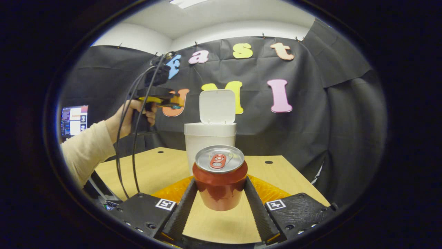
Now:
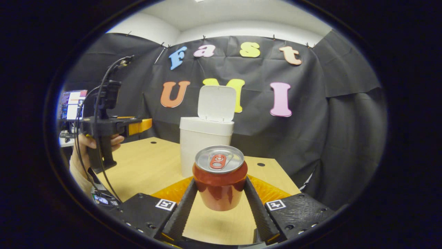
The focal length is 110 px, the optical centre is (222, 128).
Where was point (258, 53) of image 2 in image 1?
[251, 53]
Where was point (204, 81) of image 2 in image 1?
[203, 87]
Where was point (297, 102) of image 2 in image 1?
[296, 96]
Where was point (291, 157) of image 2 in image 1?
[298, 152]
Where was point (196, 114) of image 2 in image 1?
[199, 120]
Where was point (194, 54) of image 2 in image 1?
[189, 61]
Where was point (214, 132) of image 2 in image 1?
[217, 134]
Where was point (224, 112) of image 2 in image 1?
[226, 115]
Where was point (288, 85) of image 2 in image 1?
[285, 81]
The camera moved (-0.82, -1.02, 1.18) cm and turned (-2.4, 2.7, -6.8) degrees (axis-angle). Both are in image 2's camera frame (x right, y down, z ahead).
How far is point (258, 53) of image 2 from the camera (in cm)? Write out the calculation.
Match in image 1: (251, 53)
Lens distortion: too large to triangulate
Depth by eye ≈ 74.8 cm
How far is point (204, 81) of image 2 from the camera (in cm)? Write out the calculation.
Match in image 1: (203, 87)
Lens distortion: too large to triangulate
Depth by eye ≈ 87.4 cm
